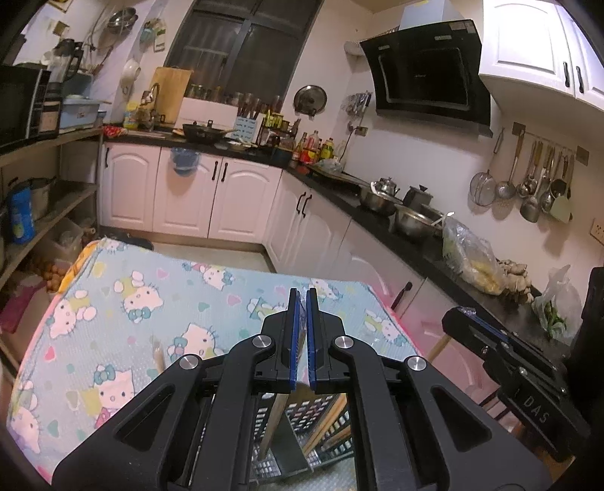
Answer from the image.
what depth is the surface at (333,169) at 1.7 m
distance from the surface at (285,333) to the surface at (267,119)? 2.0 m
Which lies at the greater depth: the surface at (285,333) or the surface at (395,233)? the surface at (395,233)
